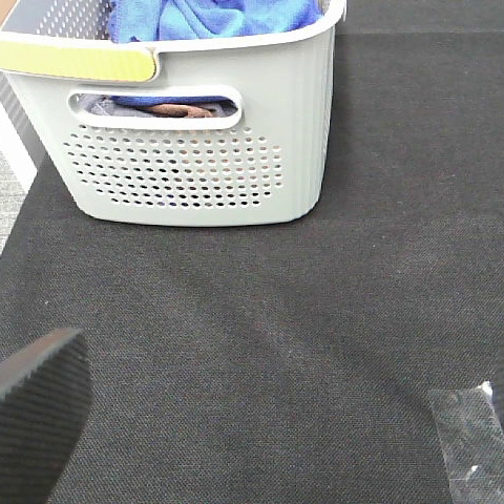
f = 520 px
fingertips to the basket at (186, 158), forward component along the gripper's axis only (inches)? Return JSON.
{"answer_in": 11.6}

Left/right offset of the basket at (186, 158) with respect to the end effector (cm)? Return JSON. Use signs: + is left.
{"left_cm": 7.9}

